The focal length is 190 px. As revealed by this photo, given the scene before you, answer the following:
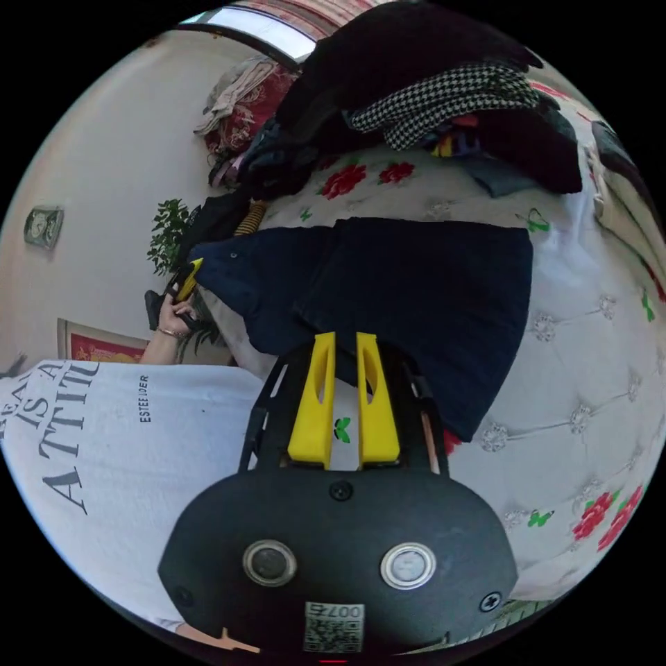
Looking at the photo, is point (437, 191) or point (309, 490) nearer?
point (309, 490)

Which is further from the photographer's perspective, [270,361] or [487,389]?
[270,361]

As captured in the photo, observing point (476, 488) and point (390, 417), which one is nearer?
point (390, 417)

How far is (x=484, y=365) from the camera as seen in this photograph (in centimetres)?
16.2

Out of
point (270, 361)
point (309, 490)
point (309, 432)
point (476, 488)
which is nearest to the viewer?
point (309, 490)

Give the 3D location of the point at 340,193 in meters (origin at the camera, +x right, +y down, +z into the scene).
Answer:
(0.018, -0.374, 0.416)

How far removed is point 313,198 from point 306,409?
0.61 metres

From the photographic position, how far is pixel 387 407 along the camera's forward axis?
0.242 feet

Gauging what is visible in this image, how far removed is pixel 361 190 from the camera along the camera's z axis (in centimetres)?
37.3

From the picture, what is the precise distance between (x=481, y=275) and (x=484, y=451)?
19.8 cm

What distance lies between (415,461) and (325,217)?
19.94 inches

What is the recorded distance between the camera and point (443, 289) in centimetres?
19.4

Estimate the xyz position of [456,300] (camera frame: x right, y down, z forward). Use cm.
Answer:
(13.2, -4.4, 18.5)

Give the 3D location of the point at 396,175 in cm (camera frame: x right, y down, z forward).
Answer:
(13.6, -35.9, 32.3)

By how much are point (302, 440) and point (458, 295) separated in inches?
8.14

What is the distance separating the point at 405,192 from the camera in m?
0.30

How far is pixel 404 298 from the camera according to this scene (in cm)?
21.9

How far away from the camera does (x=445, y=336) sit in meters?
0.19

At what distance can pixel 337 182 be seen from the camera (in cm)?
43.7

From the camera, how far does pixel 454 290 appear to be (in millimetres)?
186

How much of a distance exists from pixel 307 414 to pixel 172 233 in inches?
51.14

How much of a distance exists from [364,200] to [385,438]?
454 millimetres

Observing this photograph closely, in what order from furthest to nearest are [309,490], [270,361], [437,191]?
[270,361], [437,191], [309,490]
